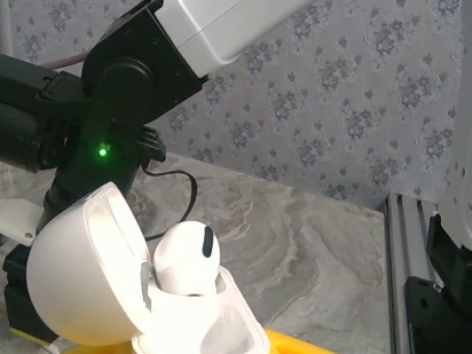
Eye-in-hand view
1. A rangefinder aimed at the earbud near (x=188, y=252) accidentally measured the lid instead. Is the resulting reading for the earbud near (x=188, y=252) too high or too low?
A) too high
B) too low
B
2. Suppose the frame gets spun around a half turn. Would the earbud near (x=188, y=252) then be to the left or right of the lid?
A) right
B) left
B
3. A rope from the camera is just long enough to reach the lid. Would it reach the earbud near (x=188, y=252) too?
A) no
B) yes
A
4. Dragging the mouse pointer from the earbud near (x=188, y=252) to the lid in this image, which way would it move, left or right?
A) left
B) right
A
